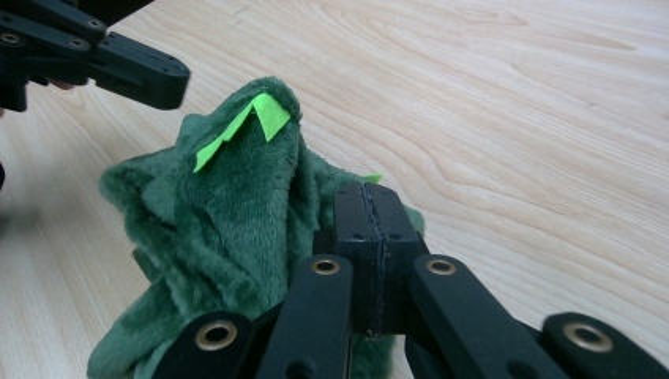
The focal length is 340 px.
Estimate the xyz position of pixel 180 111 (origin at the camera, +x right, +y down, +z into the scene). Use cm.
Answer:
(-13.0, -6.6, 28.9)

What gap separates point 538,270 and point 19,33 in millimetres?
247

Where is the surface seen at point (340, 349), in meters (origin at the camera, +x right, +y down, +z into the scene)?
(0.001, 0.024, 0.050)

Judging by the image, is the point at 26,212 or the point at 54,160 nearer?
the point at 26,212

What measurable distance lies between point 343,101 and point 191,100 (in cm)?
13.7

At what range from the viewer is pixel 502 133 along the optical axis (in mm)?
209

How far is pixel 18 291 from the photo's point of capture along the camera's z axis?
8.45 inches

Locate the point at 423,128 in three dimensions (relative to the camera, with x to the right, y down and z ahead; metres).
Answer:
(0.058, -0.039, 0.224)

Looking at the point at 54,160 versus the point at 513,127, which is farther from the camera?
the point at 54,160

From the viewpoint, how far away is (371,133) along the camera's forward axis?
0.230m

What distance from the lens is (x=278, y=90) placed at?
0.162m

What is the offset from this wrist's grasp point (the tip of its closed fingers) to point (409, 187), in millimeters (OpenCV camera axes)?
(35, -8, 87)

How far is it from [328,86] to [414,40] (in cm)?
8.2

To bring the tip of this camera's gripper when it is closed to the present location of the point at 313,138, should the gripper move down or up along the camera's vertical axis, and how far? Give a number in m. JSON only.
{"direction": "up", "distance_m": 0.042}

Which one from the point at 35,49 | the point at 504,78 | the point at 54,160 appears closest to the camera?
the point at 35,49

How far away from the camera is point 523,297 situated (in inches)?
6.04

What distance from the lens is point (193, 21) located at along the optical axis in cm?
38.6

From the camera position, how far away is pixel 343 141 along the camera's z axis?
0.231 m

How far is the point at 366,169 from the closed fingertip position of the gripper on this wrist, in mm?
104

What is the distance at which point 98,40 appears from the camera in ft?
0.546

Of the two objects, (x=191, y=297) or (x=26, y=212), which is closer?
(x=191, y=297)

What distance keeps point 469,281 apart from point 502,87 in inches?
8.06

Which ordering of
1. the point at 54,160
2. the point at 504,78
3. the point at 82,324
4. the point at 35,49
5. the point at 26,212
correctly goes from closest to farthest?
the point at 35,49, the point at 82,324, the point at 504,78, the point at 26,212, the point at 54,160

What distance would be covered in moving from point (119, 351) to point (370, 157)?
162 mm

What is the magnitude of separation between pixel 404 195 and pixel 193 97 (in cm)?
20.9

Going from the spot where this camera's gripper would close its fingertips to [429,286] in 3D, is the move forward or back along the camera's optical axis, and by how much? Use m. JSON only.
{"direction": "back", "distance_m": 0.047}

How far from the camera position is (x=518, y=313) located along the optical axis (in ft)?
0.492
